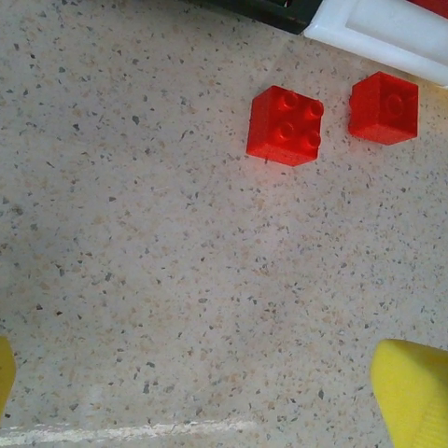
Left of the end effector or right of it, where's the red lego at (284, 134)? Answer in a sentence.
To center on the red lego at (284, 134), the arm must translate right.
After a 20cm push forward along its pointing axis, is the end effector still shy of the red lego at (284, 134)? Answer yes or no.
no
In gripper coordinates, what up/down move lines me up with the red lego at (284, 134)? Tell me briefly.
It's 3.2cm up in the gripper's frame.
